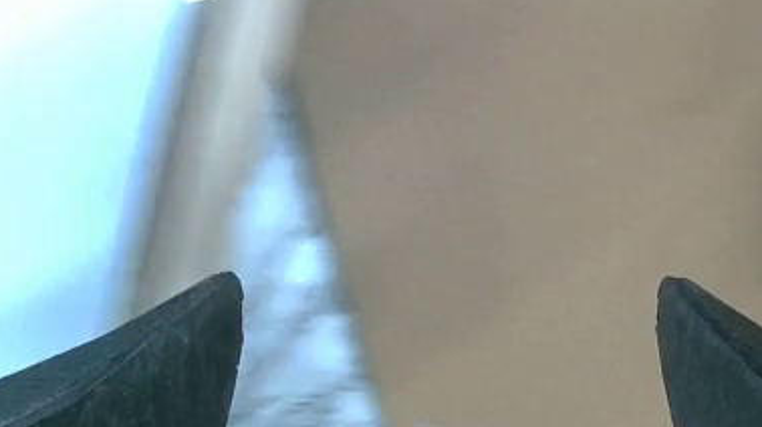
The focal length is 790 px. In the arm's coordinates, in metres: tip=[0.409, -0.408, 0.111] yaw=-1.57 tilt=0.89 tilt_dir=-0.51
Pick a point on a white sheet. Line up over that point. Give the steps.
White sheet: at (15, 5)
Where the gripper would land: (299, 228)
Error right in the image ≈ -0.067 m
Error up in the image ≈ 0.058 m
Image right, in the arm's axes = (cos(yaw), sin(yaw)) = (cos(-1.57), sin(-1.57)) = (0.001, -1.000)
Image up, in the arm's axes = (-sin(yaw), cos(yaw)) = (1.000, 0.001)
Move = error right * image right + error up * image up = -0.067 * (0.001, -1.000) + 0.058 * (1.000, 0.001) = (0.058, 0.067) m
Goal = tip + move = (0.409, -0.408) + (0.058, 0.067) = (0.467, -0.341) m
Distance to move = sqrt(0.058^2 + 0.067^2) = 0.089 m
Lined up to begin with (within 0.02 m)? 0.089 >= 0.02, so no
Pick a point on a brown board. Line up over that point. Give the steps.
Brown board: at (640, 65)
Where the gripper would land: (299, 228)
Error right in the image ≈ 0.123 m
Error up in the image ≈ 0.048 m
Image right, in the arm's axes = (cos(yaw), sin(yaw)) = (cos(-1.57), sin(-1.57)) = (0.001, -1.000)
Image up, in the arm's axes = (-sin(yaw), cos(yaw)) = (1.000, 0.001)
Move = error right * image right + error up * image up = 0.123 * (0.001, -1.000) + 0.048 * (1.000, 0.001) = (0.048, -0.123) m
Goal = tip + move = (0.409, -0.408) + (0.048, -0.123) = (0.457, -0.531) m
Distance to move = sqrt(0.048^2 + (-0.123)^2) = 0.132 m
Lined up to begin with (within 0.02 m)? 0.132 >= 0.02, so no
